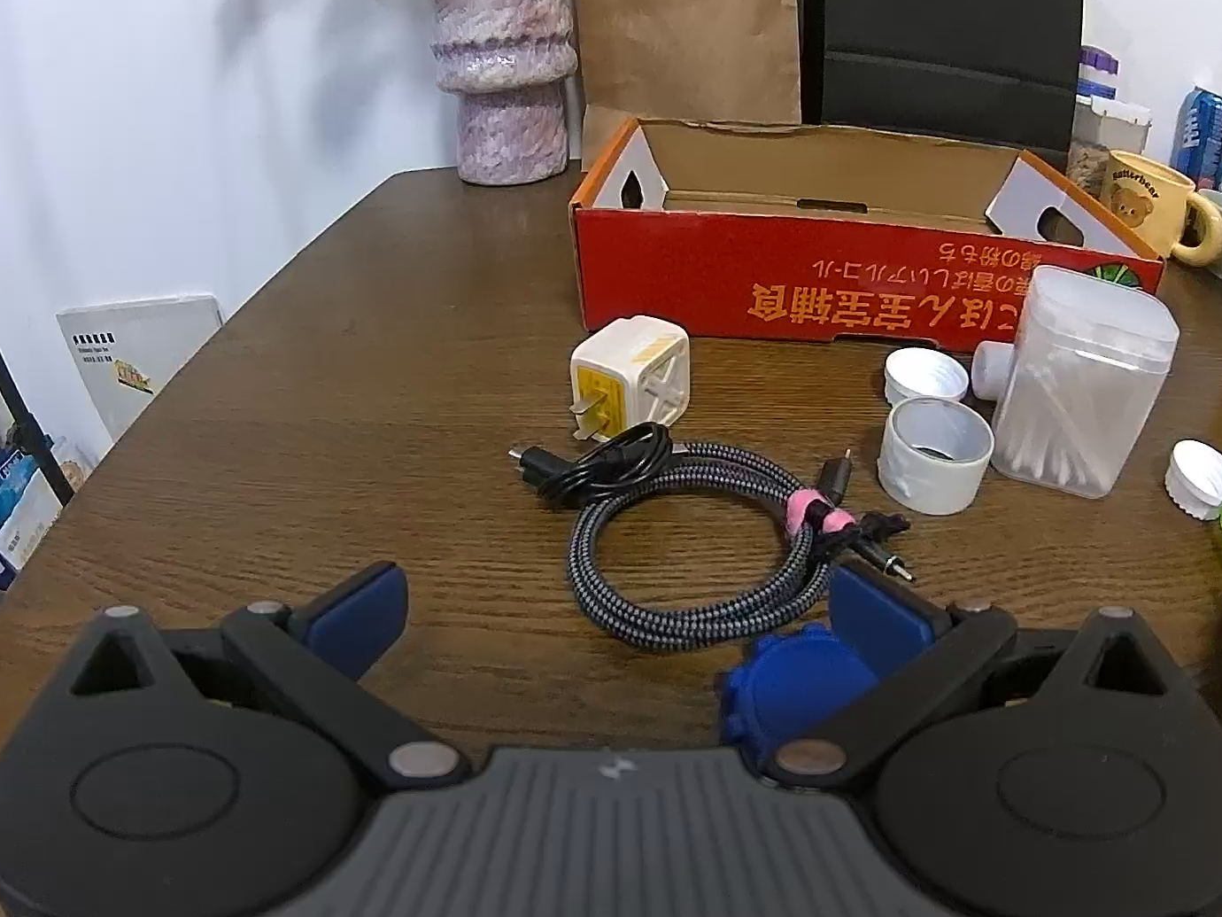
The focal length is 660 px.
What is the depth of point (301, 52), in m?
0.616
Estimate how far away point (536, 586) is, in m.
0.219
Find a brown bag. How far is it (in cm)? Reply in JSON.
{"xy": [686, 8], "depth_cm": 51.7}
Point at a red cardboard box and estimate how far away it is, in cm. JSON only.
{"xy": [846, 291], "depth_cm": 31.5}
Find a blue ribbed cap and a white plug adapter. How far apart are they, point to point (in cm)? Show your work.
Blue ribbed cap: at (797, 686), depth ≈ 16.4 cm
White plug adapter: at (629, 380), depth ≈ 25.1 cm
Gap across the image ≈ 9.7 cm
Depth gap = 25.1 - 16.4 = 8.7 cm
Total distance = √(gap across the image² + depth gap²) = √(9.7² + 8.7²) = 13.0 cm
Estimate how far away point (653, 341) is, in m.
0.267
